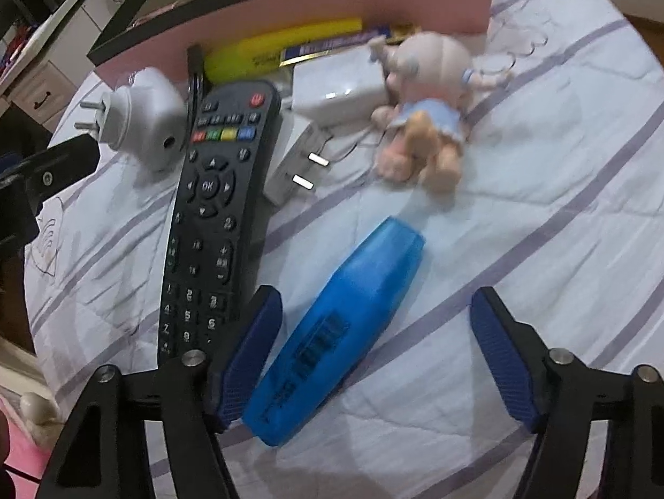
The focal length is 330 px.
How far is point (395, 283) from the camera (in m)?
0.12
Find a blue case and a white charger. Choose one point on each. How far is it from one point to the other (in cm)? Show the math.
Blue case: at (343, 334), depth ≈ 10.9 cm
White charger: at (338, 82), depth ≈ 15.1 cm
Offset in the image plane ≈ 10.5 cm
Depth offset = 15.1 − 10.9 = 4.2 cm
Total distance = √(offset in the image plane² + depth offset²) = √(10.5² + 4.2²) = 11.3 cm
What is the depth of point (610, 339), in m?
0.10
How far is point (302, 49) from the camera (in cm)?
16.8
